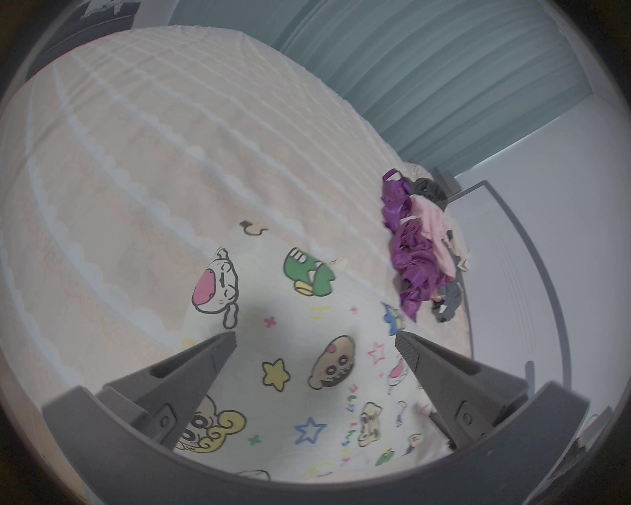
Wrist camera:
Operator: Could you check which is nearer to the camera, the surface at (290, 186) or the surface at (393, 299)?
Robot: The surface at (290, 186)
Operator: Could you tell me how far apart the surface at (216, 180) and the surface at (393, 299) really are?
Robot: Approximately 31.2 cm
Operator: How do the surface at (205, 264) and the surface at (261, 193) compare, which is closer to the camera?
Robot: The surface at (205, 264)
